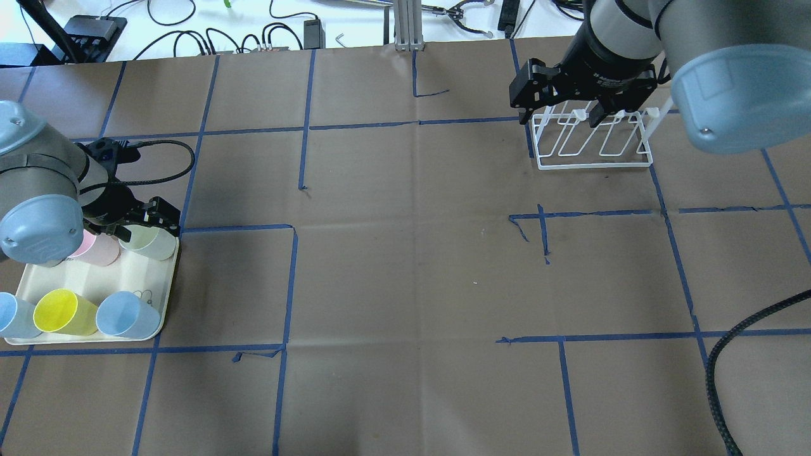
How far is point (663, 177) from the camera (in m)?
0.897
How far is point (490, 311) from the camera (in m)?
0.800
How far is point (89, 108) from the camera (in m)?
1.057
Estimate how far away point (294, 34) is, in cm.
120.6
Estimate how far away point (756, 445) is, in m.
0.692
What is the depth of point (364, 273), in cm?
84.6
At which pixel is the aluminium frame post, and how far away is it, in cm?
(408, 20), 99.3 cm
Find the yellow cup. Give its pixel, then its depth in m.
(57, 310), 0.801 m
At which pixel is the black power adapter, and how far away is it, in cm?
(315, 36), 119.8 cm
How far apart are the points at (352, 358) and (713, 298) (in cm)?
65.2
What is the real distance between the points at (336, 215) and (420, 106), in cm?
31.9
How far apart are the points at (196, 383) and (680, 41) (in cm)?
83.3
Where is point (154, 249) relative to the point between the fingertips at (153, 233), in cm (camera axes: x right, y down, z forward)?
-1.4, 3.1, 3.1
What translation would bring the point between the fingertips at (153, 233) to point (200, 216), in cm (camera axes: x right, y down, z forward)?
3.3, -3.4, 11.4
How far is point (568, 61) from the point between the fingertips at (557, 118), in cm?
13.0
